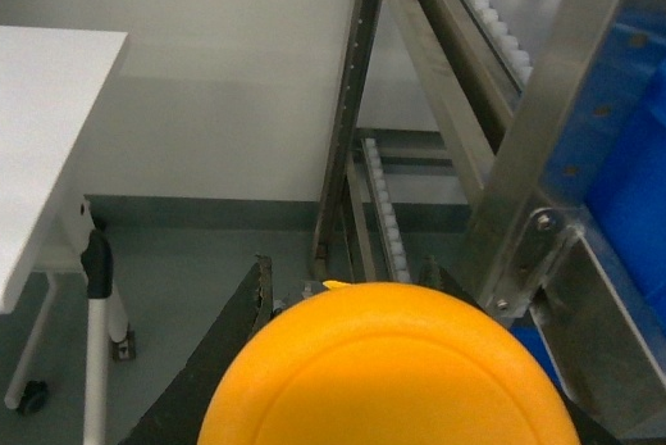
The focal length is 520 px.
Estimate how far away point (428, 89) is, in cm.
60.9
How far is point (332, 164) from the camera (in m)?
1.121
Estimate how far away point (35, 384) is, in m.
1.011
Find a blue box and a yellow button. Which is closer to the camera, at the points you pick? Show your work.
Blue box: pixel (647, 190), depth ~ 37.0 cm
Yellow button: pixel (391, 376), depth ~ 6.4 cm
Compare the depths: 6.4 < 37.0
Closer to the camera: yellow button
